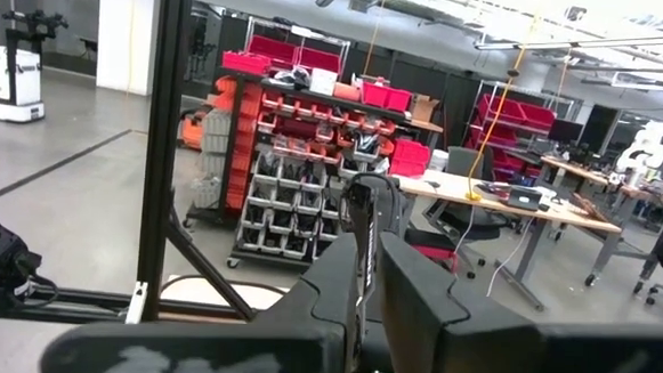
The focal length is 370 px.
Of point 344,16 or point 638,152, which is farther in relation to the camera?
point 344,16

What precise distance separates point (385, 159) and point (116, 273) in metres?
1.706

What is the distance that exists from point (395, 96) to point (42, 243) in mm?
2273

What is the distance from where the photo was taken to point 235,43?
4073mm

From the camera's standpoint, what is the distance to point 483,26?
4937mm

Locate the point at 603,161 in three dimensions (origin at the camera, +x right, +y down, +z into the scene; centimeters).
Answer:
(282.2, -26.2, 381.2)

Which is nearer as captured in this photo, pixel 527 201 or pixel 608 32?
pixel 527 201

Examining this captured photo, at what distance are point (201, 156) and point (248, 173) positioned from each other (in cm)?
39.1

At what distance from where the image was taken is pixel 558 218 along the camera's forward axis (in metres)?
2.534

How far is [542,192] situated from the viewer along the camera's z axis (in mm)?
2777

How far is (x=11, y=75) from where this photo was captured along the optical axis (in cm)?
359.2

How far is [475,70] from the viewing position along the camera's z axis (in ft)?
16.980

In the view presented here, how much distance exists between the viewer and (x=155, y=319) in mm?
700

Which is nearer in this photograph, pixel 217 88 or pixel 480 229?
pixel 217 88

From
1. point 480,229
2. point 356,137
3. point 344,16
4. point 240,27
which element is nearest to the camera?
point 356,137

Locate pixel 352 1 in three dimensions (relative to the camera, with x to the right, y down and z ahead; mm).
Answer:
(271, -2460, 4866)

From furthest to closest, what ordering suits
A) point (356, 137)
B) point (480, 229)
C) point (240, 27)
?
1. point (240, 27)
2. point (480, 229)
3. point (356, 137)

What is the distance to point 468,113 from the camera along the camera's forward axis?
5049 millimetres

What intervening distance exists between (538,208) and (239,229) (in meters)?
2.025

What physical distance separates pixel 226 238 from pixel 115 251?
68.5 centimetres

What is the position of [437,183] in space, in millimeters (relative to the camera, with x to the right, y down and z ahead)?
(752, -25, 2623)

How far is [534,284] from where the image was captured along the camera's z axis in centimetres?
319.7

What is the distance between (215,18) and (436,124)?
3.223 meters
